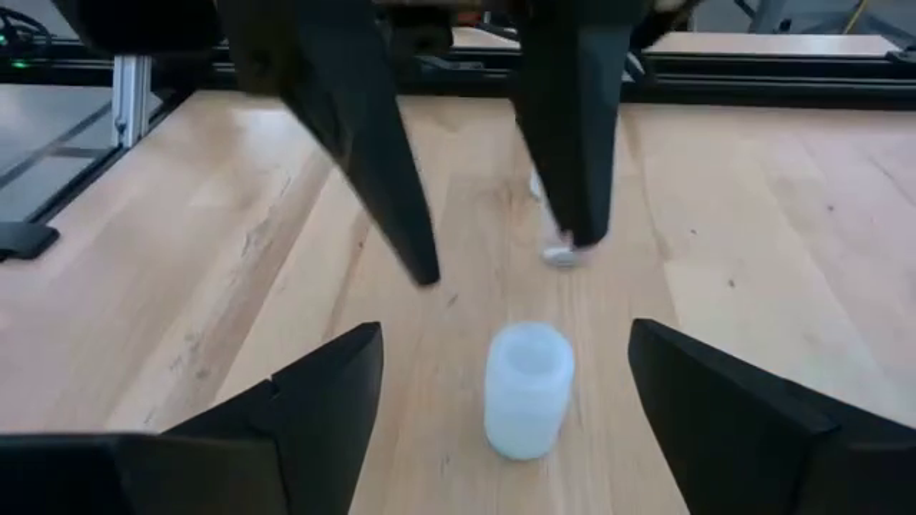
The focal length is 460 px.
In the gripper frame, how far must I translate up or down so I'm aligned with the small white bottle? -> 4.7 centimeters down
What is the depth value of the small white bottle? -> About 16.8 centimeters
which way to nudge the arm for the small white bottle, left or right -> Right
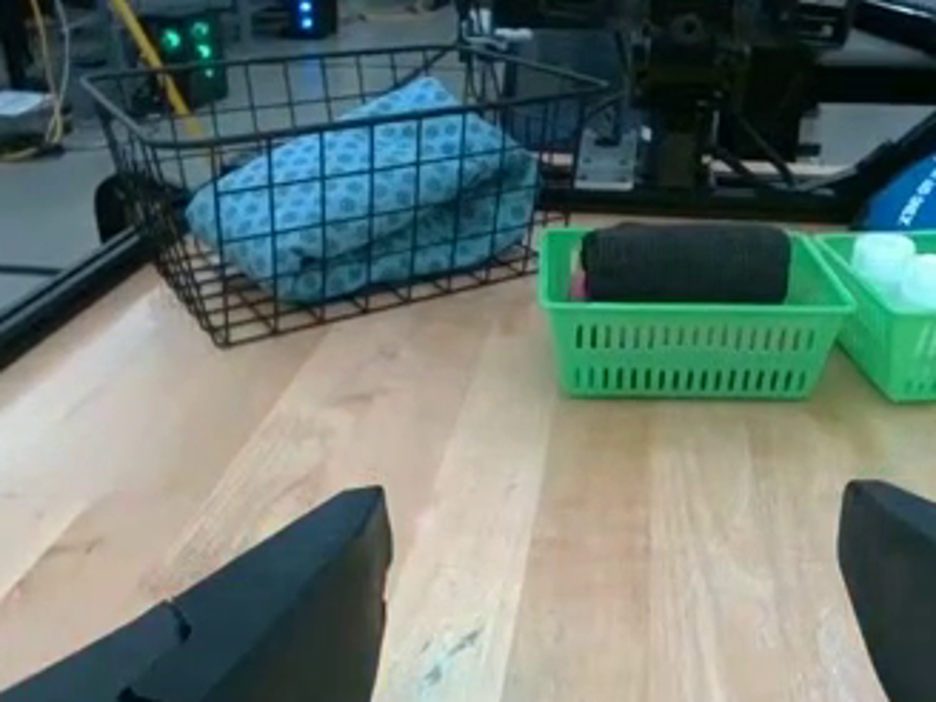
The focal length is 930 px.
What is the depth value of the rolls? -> About 48.0 centimeters
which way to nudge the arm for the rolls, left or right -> Right
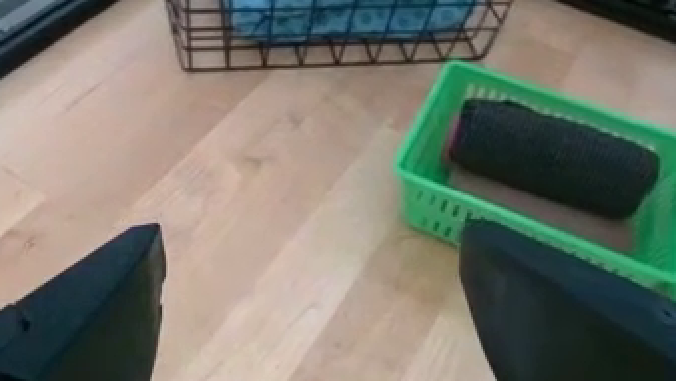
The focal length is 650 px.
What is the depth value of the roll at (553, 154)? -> About 36.1 centimeters
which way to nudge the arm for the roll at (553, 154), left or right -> Right
